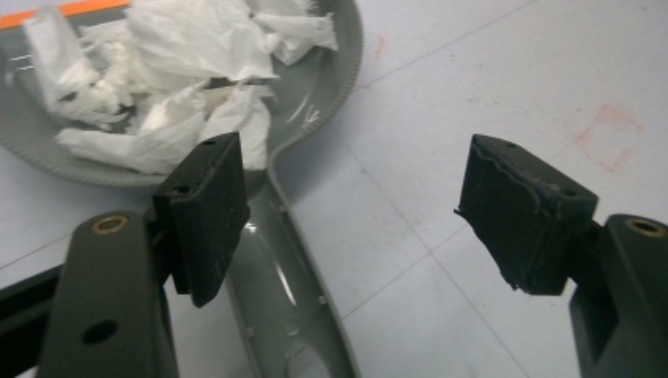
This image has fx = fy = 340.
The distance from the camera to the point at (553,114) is 19.5 cm.
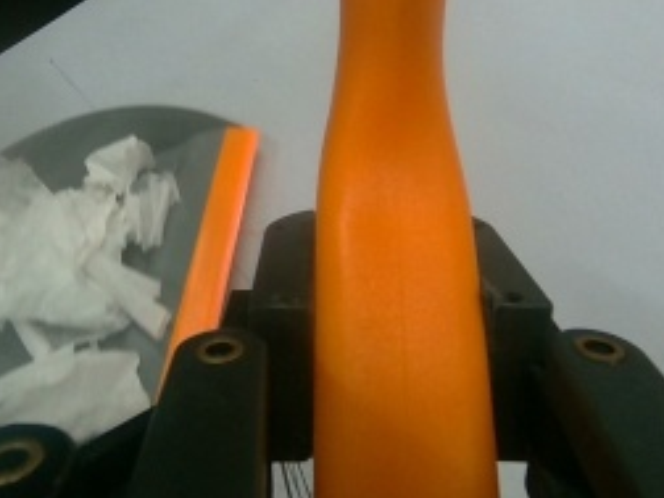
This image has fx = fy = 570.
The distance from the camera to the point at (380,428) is 7.1 cm.
